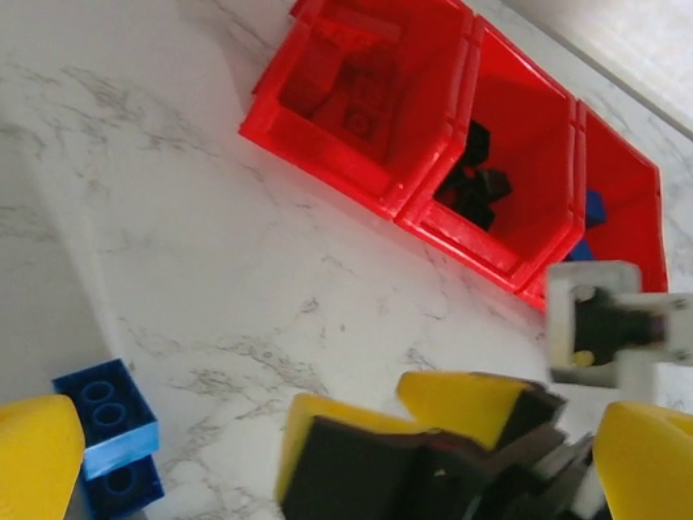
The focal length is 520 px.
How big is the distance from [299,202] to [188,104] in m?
0.097

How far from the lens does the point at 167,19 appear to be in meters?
0.344

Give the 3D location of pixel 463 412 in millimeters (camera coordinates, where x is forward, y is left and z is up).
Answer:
(246, -56, -73)

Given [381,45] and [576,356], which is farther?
[381,45]

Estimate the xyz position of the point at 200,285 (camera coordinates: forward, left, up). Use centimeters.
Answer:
(29.8, 8.6, -1.5)

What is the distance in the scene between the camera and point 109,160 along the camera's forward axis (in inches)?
11.52

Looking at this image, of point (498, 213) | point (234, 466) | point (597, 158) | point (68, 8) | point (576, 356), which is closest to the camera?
point (576, 356)

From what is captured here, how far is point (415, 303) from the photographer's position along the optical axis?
0.382 m

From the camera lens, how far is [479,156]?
1.437 feet

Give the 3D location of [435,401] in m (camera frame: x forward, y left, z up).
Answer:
(0.256, -0.044, -0.070)

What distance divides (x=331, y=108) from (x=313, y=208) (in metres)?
0.073

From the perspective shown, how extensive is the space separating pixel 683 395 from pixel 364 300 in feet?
1.319

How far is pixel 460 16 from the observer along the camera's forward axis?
0.394m

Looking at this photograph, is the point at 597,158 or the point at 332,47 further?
the point at 597,158

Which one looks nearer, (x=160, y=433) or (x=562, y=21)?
(x=160, y=433)

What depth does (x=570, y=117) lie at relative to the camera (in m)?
0.431

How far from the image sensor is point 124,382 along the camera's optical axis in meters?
0.240

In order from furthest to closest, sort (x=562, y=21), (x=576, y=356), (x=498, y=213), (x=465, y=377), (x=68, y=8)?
(x=562, y=21)
(x=498, y=213)
(x=68, y=8)
(x=465, y=377)
(x=576, y=356)

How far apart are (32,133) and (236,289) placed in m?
0.141

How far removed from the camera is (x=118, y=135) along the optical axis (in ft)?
0.985

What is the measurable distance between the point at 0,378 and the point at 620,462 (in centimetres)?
25.4

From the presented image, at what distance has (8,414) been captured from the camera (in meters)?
0.082

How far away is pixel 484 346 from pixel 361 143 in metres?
0.184
